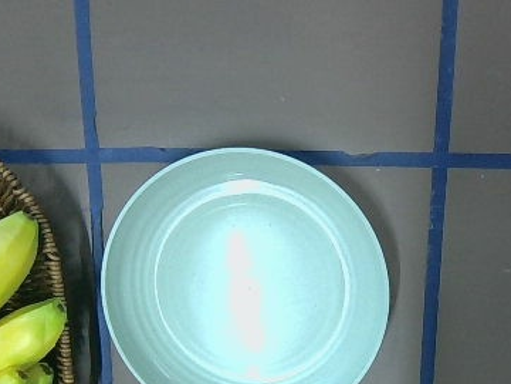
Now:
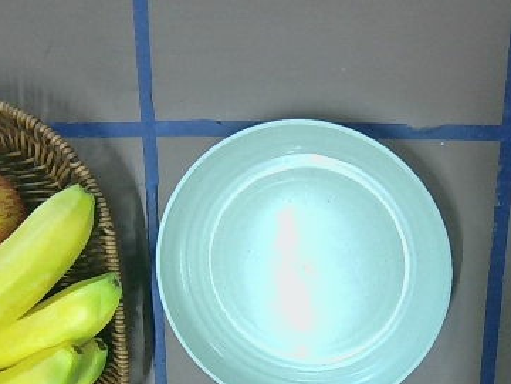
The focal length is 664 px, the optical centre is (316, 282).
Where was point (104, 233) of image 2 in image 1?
[48, 259]
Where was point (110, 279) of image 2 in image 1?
[54, 304]
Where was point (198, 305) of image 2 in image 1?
[144, 327]
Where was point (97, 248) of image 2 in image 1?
[41, 273]
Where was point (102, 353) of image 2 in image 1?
[48, 377]
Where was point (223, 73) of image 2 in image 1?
[166, 102]
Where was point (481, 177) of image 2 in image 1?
[415, 201]
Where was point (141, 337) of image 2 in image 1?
[87, 361]
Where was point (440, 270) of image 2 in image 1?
[378, 291]
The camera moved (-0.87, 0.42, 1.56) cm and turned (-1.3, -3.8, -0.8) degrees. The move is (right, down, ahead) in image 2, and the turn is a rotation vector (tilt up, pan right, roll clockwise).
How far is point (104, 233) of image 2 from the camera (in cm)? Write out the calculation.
In image 1: (48, 259)
Lens distortion: small
Without the rotation = (48, 259) rotated by (1.3, 3.8, 0.8) degrees = (98, 241)
Disparity in y = 241 - 233 = 8 px, too small to triangulate
Depth ≈ 43.7 cm
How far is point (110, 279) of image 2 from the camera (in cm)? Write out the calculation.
In image 1: (54, 304)
Lens distortion: small
Without the rotation = (54, 304) rotated by (1.3, 3.8, 0.8) degrees = (104, 285)
Disparity in x = 104 - 110 = -6 px, too small to triangulate
Depth ≈ 42.8 cm
